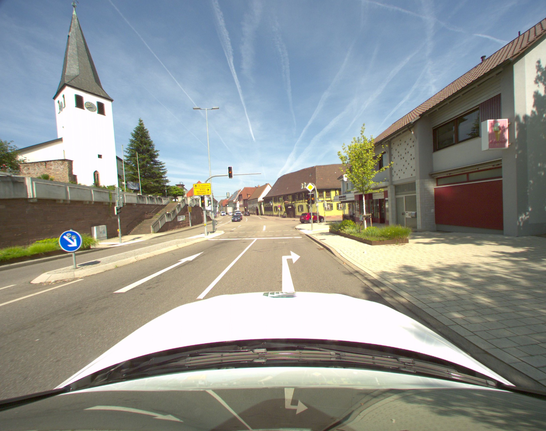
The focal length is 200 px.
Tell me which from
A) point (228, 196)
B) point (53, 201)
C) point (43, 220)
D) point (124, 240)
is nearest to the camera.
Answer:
point (43, 220)

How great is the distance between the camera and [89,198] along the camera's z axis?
1726 cm

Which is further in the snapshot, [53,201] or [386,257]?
[53,201]

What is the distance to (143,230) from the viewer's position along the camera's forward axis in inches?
953

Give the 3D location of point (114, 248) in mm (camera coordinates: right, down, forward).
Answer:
(-11361, 2336, 14282)

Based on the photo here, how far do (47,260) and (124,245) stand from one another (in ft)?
20.1

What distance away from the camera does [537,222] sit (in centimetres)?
777

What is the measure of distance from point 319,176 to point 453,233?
1501 inches

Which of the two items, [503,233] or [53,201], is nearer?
[503,233]

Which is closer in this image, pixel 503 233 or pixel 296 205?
pixel 503 233

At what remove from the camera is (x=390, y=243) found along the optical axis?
8.34 metres

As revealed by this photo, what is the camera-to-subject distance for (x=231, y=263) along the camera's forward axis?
6652 millimetres

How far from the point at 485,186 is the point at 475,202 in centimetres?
98

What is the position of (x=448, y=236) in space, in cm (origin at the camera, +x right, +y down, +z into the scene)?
(719, 91, 857)

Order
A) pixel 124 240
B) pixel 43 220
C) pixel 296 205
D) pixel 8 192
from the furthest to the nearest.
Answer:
pixel 296 205
pixel 124 240
pixel 43 220
pixel 8 192

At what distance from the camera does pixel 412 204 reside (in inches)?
457

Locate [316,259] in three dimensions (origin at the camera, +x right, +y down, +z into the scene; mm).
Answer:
(1321, 1497, 6796)

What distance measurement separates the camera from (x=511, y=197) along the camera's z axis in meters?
7.70

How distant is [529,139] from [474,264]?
6796 millimetres

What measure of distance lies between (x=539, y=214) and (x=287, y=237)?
11206mm

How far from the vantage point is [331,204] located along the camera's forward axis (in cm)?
4437

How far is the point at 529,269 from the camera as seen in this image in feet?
14.0

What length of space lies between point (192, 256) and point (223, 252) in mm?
1316
